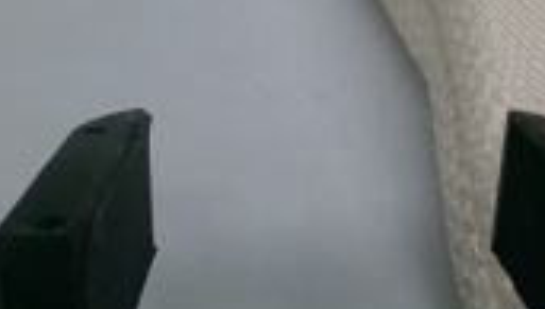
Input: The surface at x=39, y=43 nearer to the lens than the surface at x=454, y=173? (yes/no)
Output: No
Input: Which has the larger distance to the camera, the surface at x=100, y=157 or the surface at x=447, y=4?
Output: The surface at x=447, y=4
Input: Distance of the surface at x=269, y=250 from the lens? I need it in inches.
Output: 5.4 inches
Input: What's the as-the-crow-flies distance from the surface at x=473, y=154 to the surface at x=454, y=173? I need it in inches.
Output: 0.2 inches
